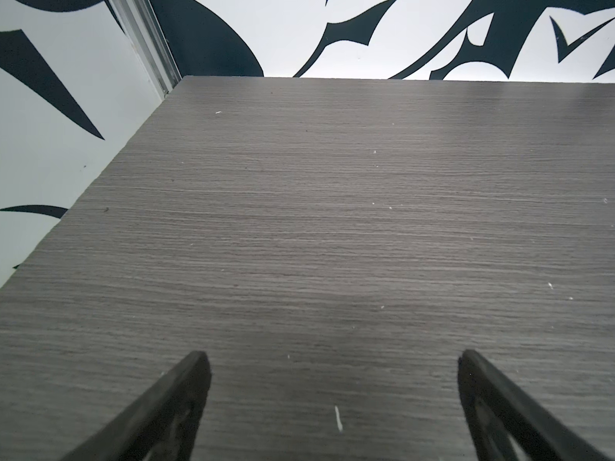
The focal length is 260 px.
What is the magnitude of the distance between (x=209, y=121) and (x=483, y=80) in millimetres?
377

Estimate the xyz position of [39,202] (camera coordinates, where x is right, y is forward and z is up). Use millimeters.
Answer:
(-276, 294, 28)

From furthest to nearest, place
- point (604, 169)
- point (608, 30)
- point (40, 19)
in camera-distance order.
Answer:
point (608, 30) > point (40, 19) > point (604, 169)

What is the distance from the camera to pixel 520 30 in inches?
12.64

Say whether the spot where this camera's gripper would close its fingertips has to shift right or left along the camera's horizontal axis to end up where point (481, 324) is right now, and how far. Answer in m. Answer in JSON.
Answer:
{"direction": "right", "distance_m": 0.102}

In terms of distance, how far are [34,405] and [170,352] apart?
0.069 metres

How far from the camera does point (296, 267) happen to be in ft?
0.633

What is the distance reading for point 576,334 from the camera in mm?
146

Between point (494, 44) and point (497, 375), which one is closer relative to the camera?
point (497, 375)

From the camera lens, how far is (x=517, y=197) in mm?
211

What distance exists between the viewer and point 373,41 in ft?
1.187

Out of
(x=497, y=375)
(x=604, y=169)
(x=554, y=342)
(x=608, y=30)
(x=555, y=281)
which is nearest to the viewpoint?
(x=497, y=375)

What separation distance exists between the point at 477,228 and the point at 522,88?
0.864ft

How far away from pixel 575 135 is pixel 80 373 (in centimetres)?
47.1

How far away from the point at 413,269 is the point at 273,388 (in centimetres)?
11.6

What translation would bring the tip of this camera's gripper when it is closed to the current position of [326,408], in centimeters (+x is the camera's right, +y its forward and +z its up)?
(0.3, 4.6, -4.2)

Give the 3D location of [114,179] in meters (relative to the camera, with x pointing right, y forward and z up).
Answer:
(-0.189, 0.271, 0.048)

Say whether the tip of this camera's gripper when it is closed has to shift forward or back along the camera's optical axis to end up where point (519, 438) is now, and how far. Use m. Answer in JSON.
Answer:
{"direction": "back", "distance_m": 0.033}

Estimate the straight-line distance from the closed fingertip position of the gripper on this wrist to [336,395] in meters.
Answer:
0.061

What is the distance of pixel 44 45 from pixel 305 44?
29.7 centimetres

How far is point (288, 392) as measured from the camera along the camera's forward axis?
5.81 inches

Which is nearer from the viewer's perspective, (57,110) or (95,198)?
(95,198)

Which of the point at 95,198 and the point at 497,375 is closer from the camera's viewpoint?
the point at 497,375

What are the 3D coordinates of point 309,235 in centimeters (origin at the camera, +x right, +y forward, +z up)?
(0.3, 20.9, -0.3)

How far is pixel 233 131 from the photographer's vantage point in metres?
0.308

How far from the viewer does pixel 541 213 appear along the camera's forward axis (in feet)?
0.653

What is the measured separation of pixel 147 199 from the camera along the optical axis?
251mm
